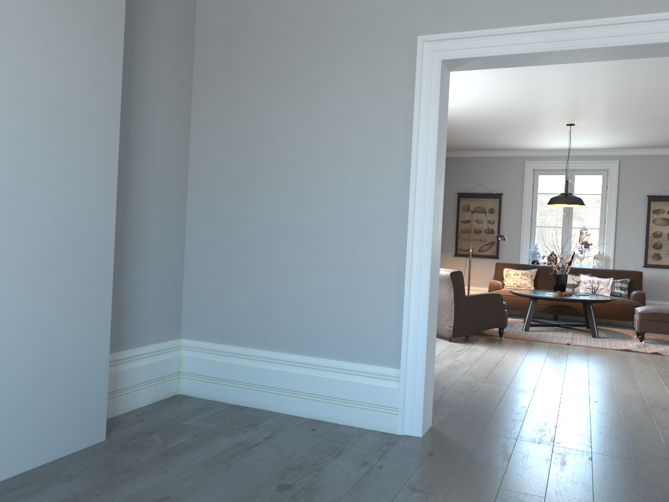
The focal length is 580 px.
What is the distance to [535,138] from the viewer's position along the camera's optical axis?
28.6 feet

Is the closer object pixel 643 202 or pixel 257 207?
pixel 257 207

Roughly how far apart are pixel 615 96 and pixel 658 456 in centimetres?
433

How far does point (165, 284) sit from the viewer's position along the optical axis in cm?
368

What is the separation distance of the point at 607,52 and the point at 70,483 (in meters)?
3.18

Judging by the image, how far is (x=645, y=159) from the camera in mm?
9168

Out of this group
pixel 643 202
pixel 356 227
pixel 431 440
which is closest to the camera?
pixel 431 440

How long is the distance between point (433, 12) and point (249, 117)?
1.27 metres

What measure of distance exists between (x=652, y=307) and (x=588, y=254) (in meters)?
2.67

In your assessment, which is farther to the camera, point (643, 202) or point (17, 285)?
point (643, 202)

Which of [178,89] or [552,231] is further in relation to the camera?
[552,231]

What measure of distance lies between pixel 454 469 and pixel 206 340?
179 centimetres

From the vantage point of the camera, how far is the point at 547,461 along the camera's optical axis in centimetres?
291

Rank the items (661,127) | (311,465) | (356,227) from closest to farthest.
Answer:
(311,465) < (356,227) < (661,127)

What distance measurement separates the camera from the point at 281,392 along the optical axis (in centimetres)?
350

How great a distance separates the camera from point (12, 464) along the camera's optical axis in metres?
2.42

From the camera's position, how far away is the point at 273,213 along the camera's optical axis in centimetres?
358

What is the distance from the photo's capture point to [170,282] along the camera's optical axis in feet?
12.2

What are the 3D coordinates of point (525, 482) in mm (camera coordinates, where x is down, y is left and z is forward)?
(1070, -871, 2640)

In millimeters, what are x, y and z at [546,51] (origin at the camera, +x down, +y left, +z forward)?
(-995, -1077, 2944)

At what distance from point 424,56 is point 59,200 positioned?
201 cm

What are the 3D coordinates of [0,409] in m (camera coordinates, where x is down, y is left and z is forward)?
(0.66, 1.36, 2.36)

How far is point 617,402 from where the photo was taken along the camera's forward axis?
4144 mm
